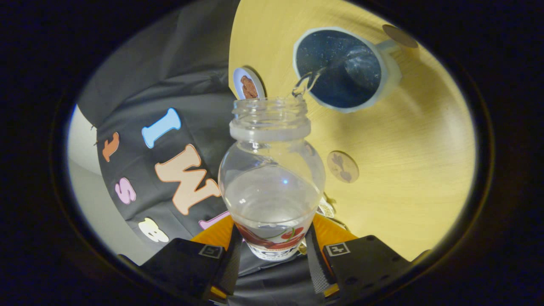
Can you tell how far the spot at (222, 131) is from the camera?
It's about 69.1 cm away.
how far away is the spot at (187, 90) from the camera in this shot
Somewhere near 63.0 cm.
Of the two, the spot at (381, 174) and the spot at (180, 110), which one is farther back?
The spot at (180, 110), by depth.
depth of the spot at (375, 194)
Maybe 22.6 cm.
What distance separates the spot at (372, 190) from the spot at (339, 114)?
roughly 18.8 cm
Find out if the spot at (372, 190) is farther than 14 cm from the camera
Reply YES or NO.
YES.
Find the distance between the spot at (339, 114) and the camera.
About 21.4 cm from the camera.
